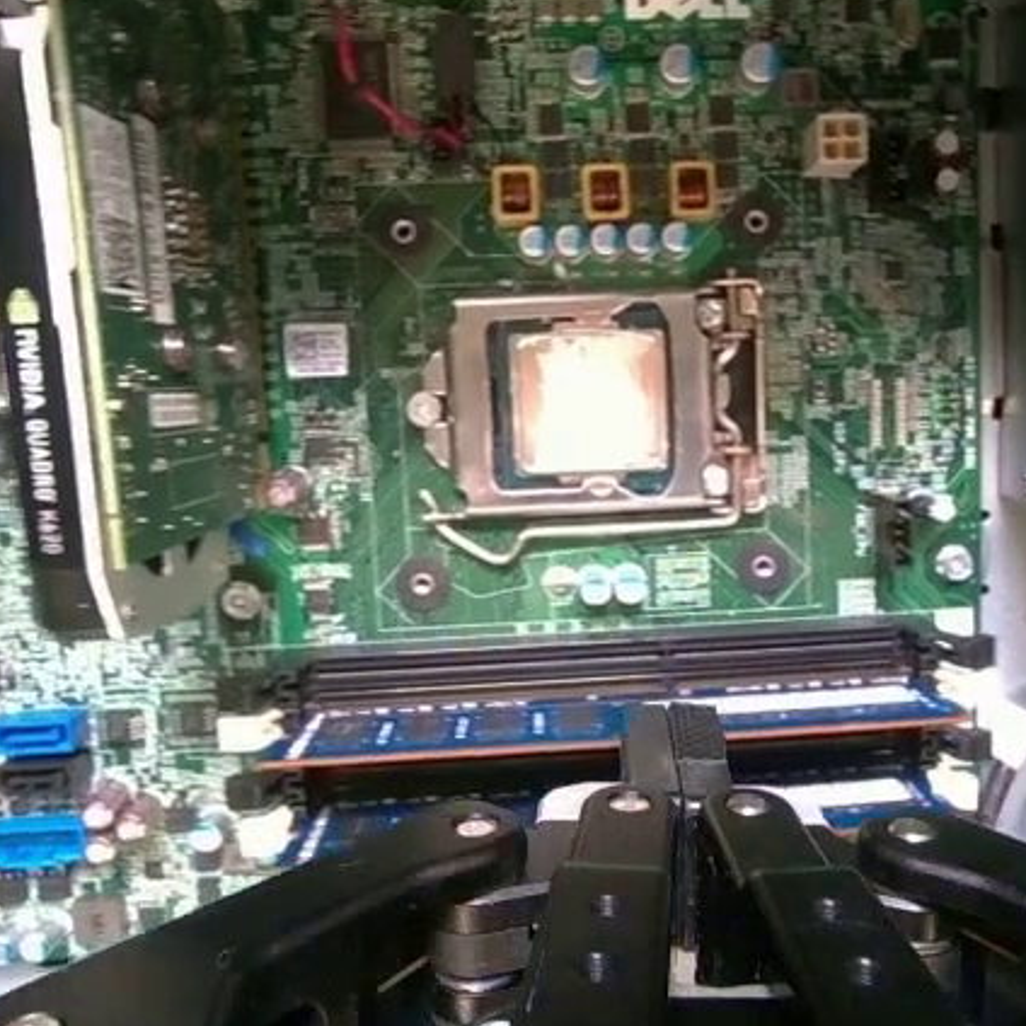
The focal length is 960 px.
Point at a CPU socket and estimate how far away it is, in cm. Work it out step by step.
Position in the image: (608, 407)
Endpoints: (425, 434), (761, 408)
Span in pixels = sqrt((761 - 425)^2 + (434 - 408)^2) = 337 px
Physical span: about 7.2 cm
Depth = focal length * physical span / span in pixels = 960 * 7.2 / 337 = 20.5 cm
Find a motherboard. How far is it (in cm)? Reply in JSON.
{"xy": [388, 277], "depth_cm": 20.2}
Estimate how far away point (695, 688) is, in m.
0.21
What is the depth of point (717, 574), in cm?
21.2
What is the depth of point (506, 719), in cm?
19.5
